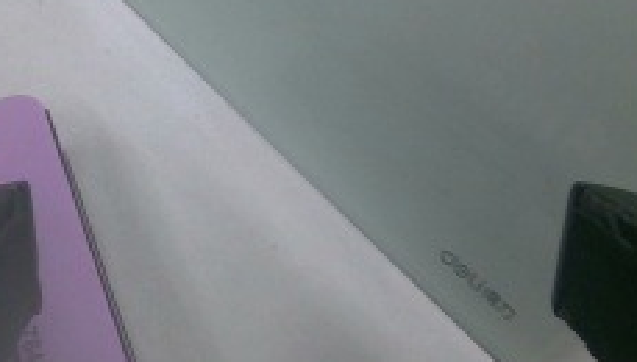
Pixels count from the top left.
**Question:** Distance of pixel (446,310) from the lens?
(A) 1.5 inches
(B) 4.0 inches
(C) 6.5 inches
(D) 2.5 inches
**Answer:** (C) 6.5 inches

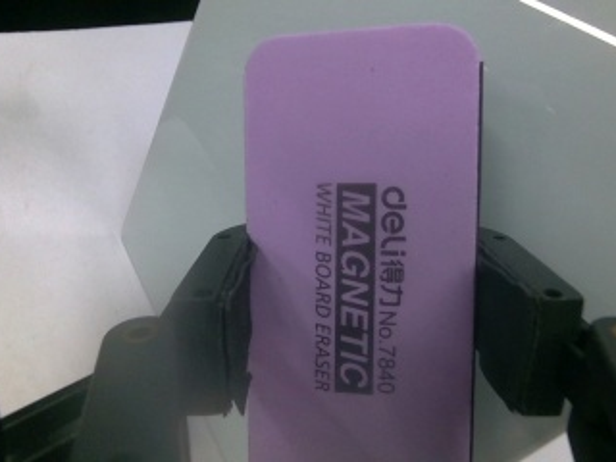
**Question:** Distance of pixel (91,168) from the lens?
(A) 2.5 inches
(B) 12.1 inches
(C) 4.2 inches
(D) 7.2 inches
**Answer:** (B) 12.1 inches

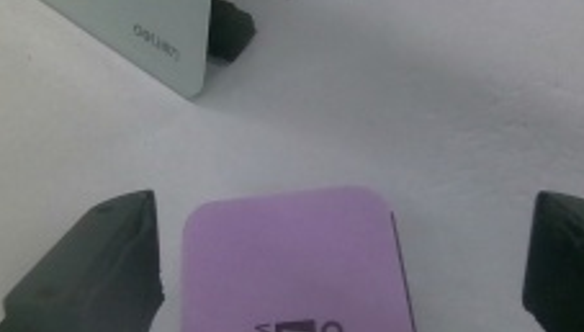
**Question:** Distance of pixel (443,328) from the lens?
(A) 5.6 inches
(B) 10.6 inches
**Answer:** (A) 5.6 inches

